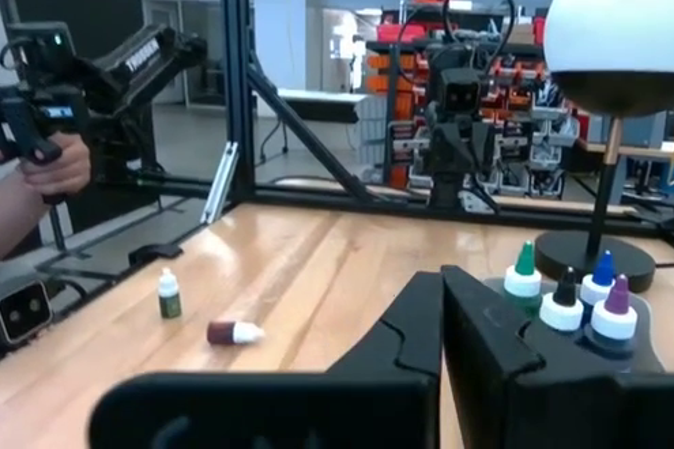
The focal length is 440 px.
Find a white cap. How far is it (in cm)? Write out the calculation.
Location: (563, 317)
Endpoints: (541, 307), (580, 319)
Apparent span = sqrt((580 - 541)**2 + (319 - 307)**2) = 41 px
True span ~ 2.6 cm
Depth = focal length * true span / apparent span = 440 * 2.6 / 41 = 27.9 cm
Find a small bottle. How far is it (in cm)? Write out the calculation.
Location: (169, 287)
Endpoints: (169, 270), (169, 317)
Apparent span = 317 - 270 = 47 px
True span ~ 4.7 cm
Depth = focal length * true span / apparent span = 440 * 4.7 / 47 = 44.0 cm
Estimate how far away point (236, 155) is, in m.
0.73
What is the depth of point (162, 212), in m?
2.83
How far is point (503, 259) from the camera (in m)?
0.61
